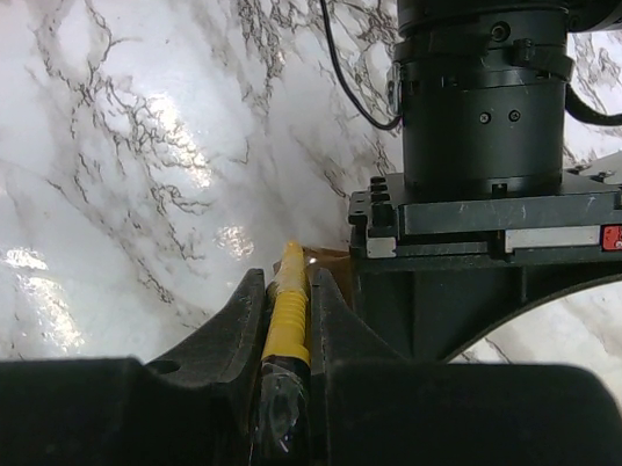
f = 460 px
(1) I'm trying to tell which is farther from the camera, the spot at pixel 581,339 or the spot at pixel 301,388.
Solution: The spot at pixel 581,339.
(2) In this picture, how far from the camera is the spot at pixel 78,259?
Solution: About 26.0cm.
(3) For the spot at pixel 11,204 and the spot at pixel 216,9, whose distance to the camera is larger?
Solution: The spot at pixel 216,9.
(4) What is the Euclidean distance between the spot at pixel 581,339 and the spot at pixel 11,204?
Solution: About 37.8cm.
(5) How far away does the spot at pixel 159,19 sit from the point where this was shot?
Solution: About 28.7cm.
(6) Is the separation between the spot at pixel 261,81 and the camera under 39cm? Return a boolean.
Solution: True
